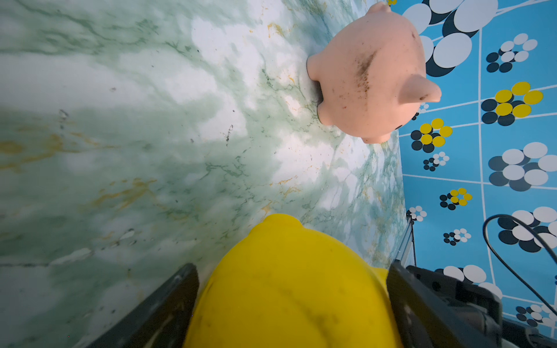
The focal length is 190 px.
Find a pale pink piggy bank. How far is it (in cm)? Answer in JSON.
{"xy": [368, 69], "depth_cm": 16.7}
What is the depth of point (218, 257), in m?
0.120
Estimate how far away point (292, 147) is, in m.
0.179
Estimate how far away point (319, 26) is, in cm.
22.4
